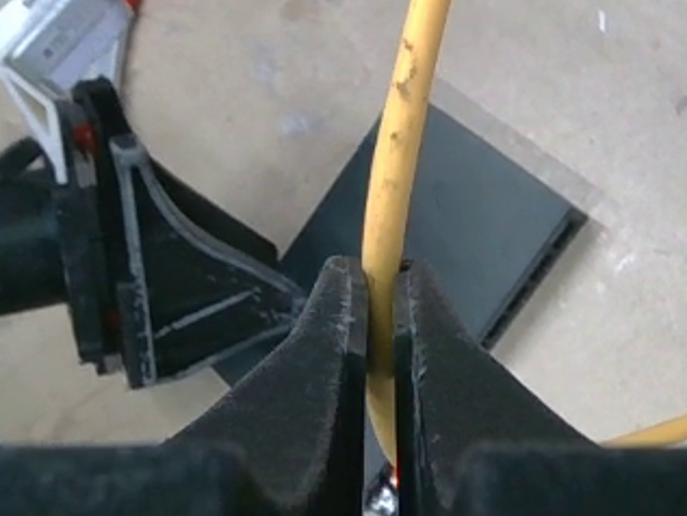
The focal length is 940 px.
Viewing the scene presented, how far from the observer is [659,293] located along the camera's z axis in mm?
371

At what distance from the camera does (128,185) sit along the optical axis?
0.34m

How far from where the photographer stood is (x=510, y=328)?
1.317ft

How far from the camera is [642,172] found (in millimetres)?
381

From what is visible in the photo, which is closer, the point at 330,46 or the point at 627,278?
the point at 627,278

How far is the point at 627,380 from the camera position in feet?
1.23

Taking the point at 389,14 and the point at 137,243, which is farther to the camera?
the point at 389,14

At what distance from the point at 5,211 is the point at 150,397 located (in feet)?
0.56

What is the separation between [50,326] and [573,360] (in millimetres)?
300

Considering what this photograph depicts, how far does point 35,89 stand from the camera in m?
0.33

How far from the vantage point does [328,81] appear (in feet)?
1.53

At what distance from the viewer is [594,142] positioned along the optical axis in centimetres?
39.3

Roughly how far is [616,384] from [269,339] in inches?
5.95

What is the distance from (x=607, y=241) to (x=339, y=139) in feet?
0.47

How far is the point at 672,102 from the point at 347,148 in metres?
0.15

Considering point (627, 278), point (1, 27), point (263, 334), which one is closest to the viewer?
point (1, 27)

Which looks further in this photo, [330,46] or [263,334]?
[330,46]

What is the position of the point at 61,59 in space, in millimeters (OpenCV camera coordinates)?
(-97, -69, 326)

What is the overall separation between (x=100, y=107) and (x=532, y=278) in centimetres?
18.5

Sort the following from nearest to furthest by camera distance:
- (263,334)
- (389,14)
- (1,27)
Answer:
1. (1,27)
2. (263,334)
3. (389,14)

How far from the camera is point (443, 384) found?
9.3 centimetres

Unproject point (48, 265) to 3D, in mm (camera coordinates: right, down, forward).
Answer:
(-109, 2, 358)

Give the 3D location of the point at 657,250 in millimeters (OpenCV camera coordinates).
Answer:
(127, -3, 374)
